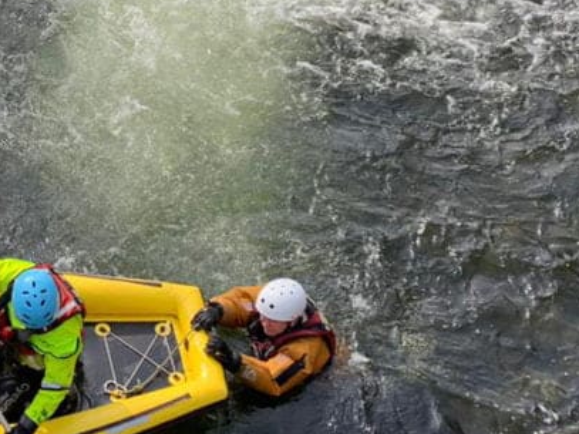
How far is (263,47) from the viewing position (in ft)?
29.0

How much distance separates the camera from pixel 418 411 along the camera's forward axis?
646 centimetres

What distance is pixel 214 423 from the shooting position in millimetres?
6075

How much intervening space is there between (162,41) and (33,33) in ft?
3.80

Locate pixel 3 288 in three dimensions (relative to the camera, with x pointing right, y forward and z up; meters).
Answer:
(-1.66, 5.54, -0.41)

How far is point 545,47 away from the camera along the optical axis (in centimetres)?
928

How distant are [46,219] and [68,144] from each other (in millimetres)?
838

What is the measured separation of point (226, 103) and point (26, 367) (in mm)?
3331

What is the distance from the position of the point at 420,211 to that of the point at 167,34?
282 cm

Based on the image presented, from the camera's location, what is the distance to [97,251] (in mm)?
6955

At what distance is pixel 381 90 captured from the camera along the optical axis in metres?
8.65

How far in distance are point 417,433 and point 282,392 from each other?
902mm

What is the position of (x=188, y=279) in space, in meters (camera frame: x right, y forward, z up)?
(-0.72, 6.96, -0.45)

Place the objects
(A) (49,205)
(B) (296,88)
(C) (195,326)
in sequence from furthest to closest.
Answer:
1. (B) (296,88)
2. (A) (49,205)
3. (C) (195,326)

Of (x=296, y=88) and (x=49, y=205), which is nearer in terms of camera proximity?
(x=49, y=205)

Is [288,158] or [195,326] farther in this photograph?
[288,158]

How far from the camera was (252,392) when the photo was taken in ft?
20.4

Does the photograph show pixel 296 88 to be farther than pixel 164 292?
Yes

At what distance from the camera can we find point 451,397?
21.6ft

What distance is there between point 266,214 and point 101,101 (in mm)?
1771

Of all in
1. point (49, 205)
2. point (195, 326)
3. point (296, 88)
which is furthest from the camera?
point (296, 88)

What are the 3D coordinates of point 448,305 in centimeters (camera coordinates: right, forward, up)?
(108, 712, -62)

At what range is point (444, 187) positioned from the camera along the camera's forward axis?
796 cm
